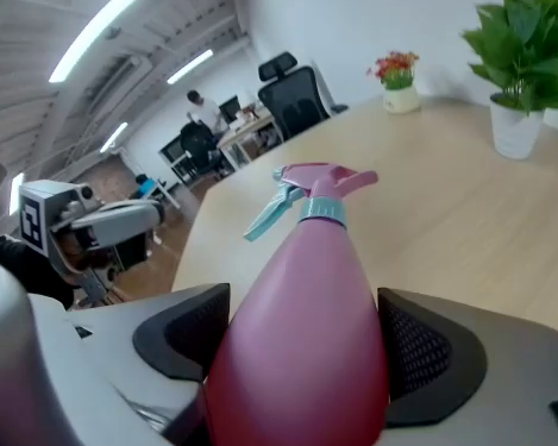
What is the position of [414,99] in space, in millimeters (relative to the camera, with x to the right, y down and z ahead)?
(503, -452, 466)

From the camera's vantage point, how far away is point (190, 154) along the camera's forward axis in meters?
4.410

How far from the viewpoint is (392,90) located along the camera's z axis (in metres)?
0.490

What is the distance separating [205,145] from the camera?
169.29 inches

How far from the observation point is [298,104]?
1840 millimetres

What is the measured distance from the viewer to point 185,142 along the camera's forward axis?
4287 mm

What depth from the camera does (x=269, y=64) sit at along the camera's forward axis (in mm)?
1621

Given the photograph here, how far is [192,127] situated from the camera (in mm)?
4194

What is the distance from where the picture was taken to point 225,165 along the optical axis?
4.585 meters

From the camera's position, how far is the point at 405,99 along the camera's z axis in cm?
47.6
